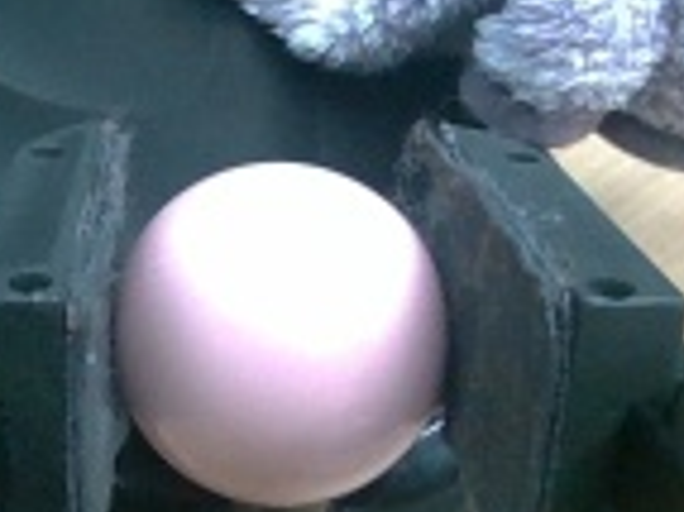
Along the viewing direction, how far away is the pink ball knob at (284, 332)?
about 9 cm
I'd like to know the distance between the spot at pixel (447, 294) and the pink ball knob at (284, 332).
about 2 cm
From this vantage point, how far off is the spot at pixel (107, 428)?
about 9 cm
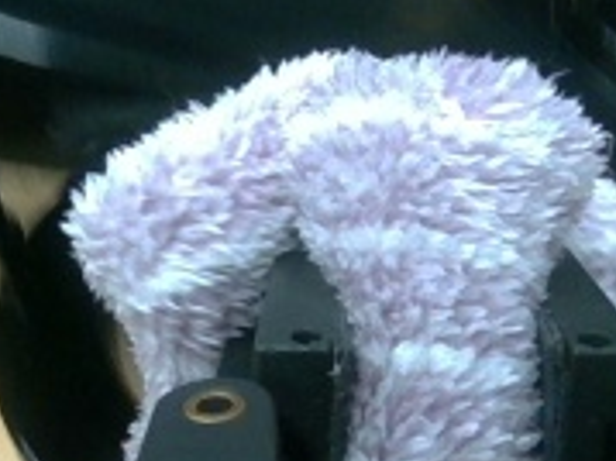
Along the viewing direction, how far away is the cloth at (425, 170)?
about 9 cm
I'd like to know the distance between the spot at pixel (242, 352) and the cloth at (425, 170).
about 3 cm
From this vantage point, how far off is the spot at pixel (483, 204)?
about 9 cm
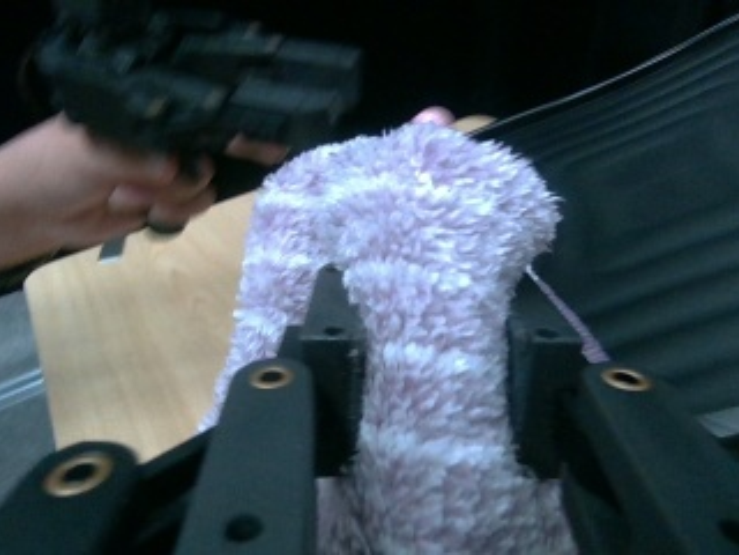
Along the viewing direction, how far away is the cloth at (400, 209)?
about 9 cm
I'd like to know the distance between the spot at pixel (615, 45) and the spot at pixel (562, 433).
about 156 cm
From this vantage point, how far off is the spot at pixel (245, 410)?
about 7 cm
